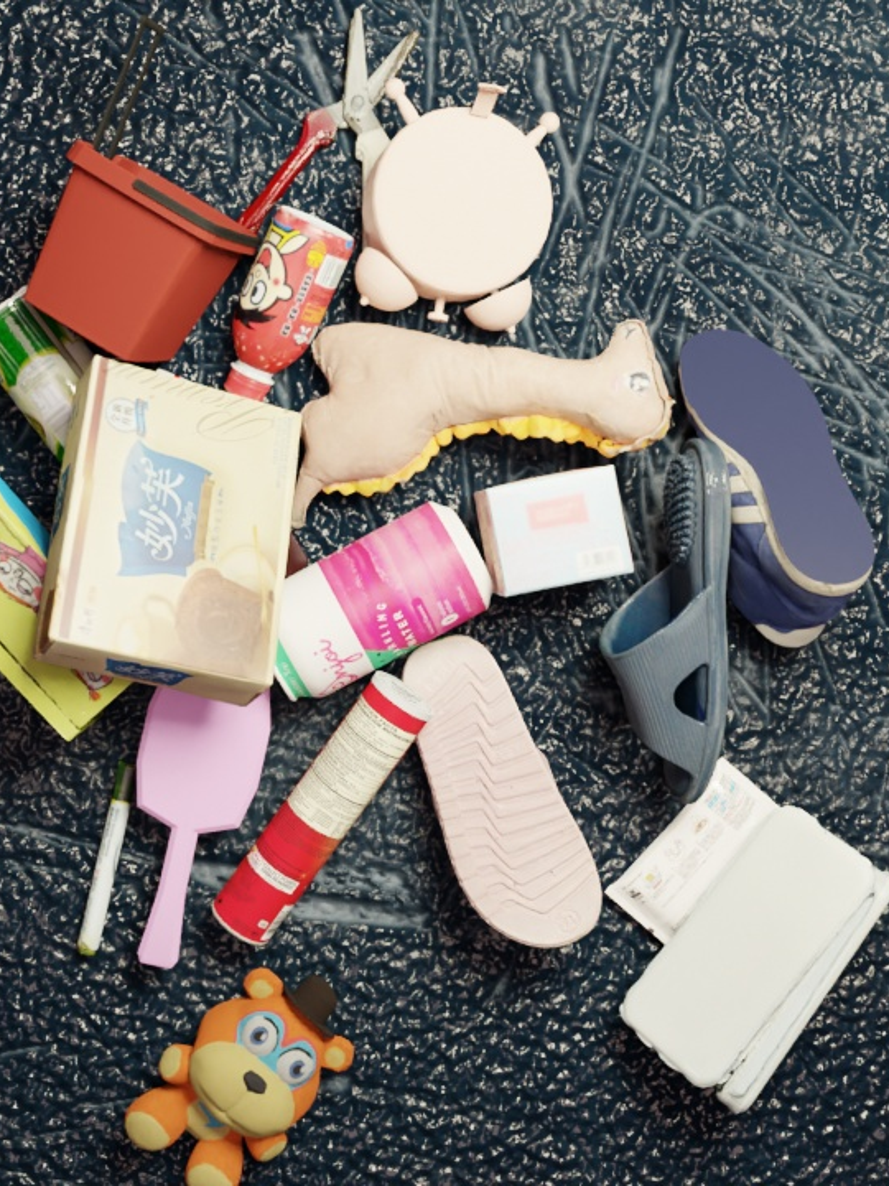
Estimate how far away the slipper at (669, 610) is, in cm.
107.7
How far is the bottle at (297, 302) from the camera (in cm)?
108.8
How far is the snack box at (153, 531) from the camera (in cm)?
102.1
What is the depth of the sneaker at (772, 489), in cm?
111.2
